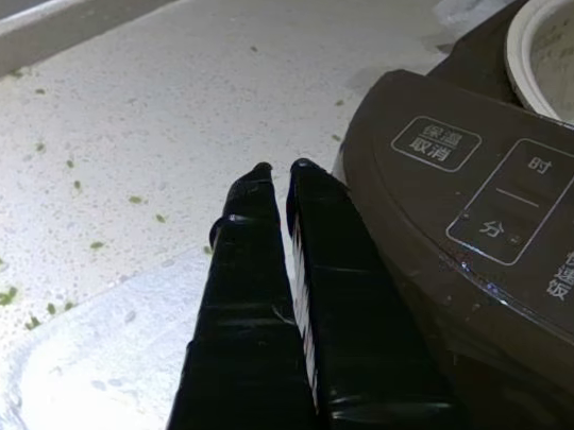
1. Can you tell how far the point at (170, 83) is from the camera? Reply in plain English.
About 57.5 cm.
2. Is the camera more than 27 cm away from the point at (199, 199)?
yes
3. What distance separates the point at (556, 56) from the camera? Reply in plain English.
It's 35.2 cm away.
